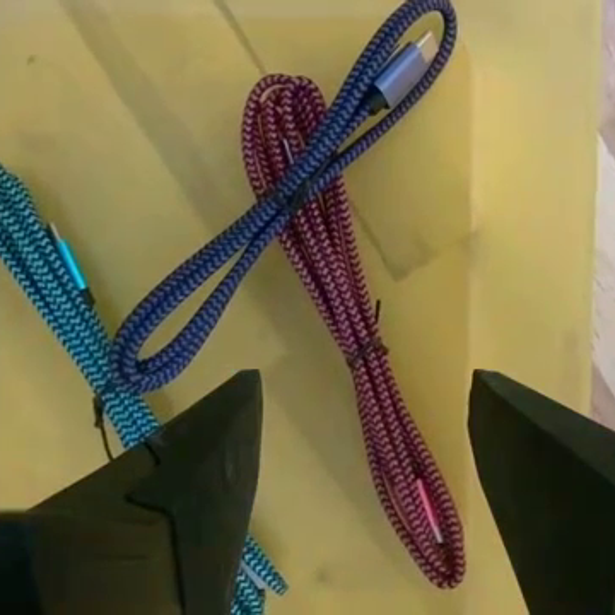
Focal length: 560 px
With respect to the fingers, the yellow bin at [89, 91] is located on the left.
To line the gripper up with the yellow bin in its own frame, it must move 2.3 in up.
